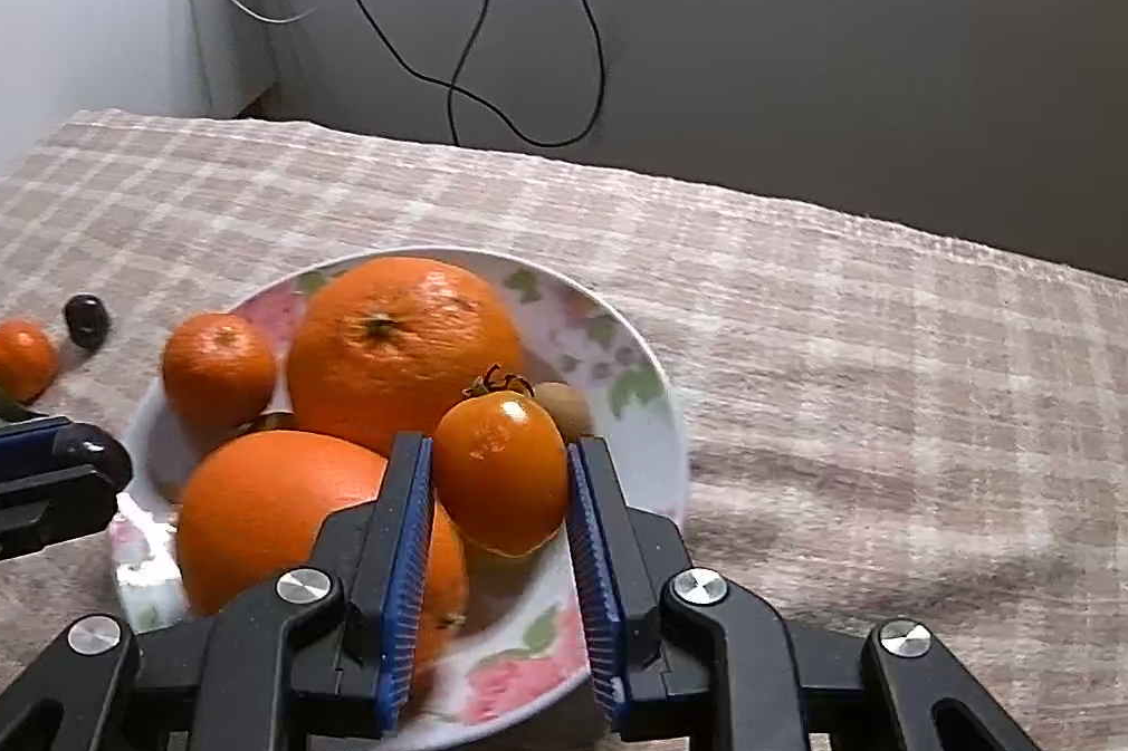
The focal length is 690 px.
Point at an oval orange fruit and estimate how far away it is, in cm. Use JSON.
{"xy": [390, 345], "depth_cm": 18.6}
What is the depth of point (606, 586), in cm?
8.1
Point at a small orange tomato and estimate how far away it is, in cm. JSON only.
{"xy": [496, 451], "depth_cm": 11.1}
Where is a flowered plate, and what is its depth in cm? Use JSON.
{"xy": [515, 657], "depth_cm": 15.5}
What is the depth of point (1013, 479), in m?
0.188
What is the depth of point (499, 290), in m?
0.246
